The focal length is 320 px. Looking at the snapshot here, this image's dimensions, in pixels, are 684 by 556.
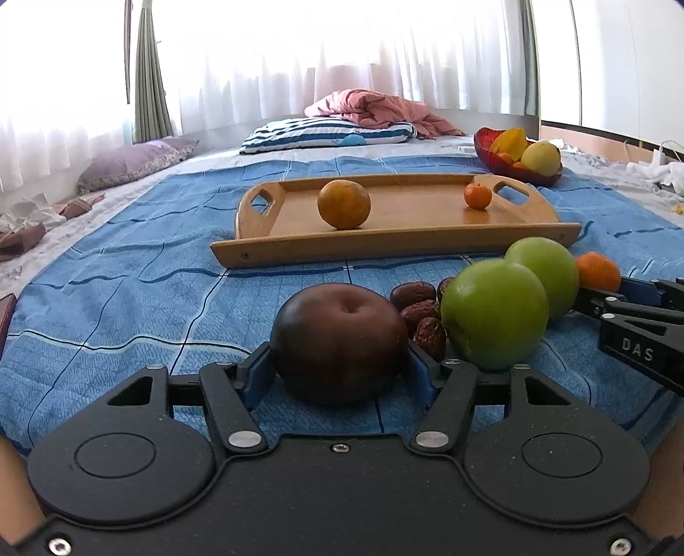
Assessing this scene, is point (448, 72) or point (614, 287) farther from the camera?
point (448, 72)

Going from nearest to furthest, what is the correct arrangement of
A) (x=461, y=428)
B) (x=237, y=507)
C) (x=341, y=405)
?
(x=237, y=507) < (x=461, y=428) < (x=341, y=405)

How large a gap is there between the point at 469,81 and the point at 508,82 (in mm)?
283

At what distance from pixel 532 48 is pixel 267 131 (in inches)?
66.38

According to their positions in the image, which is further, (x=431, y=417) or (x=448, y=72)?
(x=448, y=72)

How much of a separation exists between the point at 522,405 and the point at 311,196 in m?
0.422

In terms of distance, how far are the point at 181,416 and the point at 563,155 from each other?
134.0 cm

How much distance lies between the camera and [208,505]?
0.040 metres

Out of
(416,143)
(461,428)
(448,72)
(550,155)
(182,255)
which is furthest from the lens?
(448,72)

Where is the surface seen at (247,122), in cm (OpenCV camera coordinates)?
(-52.5, -83.2, 161.6)

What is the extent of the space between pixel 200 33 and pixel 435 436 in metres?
2.041

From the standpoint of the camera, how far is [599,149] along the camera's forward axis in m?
1.040

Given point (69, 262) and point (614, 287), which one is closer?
point (614, 287)

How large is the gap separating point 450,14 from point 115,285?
6.741 ft

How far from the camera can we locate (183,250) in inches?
12.50

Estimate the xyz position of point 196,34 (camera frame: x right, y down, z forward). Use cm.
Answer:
(-82.6, -134.7, 131.5)

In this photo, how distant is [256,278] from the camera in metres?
0.262

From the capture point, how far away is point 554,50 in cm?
111.7

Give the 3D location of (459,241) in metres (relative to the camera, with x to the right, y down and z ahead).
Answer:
(0.109, -0.026, 0.278)

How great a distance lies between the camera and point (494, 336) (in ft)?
0.439

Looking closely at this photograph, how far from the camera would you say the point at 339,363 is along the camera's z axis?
4.67 inches

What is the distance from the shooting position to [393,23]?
1.390 meters

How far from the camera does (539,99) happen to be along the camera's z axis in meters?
1.420
